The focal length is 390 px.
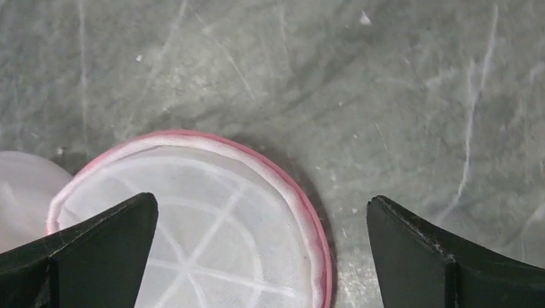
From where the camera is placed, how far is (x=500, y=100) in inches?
6.04

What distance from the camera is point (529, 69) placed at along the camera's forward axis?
0.486 feet

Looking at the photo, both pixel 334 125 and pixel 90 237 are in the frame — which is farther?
pixel 334 125

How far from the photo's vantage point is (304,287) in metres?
0.194

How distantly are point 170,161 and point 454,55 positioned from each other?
0.448 ft

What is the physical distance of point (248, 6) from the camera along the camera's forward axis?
197 millimetres

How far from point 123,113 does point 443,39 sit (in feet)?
0.607

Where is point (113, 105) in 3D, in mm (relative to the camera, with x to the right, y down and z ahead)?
(-100, -31, 246)

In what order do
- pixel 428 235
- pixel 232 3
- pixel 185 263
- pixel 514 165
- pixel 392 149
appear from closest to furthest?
pixel 428 235
pixel 514 165
pixel 392 149
pixel 232 3
pixel 185 263

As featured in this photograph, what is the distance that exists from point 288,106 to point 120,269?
111mm

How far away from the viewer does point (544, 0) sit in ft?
0.470

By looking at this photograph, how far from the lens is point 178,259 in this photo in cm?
22.2

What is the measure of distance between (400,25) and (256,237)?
12.6cm

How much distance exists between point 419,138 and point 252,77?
0.286 feet

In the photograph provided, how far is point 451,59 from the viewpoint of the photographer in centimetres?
16.0

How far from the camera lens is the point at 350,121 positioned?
0.594 feet

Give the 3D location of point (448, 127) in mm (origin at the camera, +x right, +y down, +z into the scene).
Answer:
(74, -11, 163)

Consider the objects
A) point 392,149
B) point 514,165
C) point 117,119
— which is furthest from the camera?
point 117,119

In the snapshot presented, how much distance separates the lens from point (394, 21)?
0.167m

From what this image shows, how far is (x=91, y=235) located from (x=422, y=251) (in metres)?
0.083

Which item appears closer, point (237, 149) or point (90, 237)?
point (90, 237)

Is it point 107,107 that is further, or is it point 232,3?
point 107,107

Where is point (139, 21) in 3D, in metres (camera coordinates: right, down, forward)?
(-0.078, -0.078, 0.229)
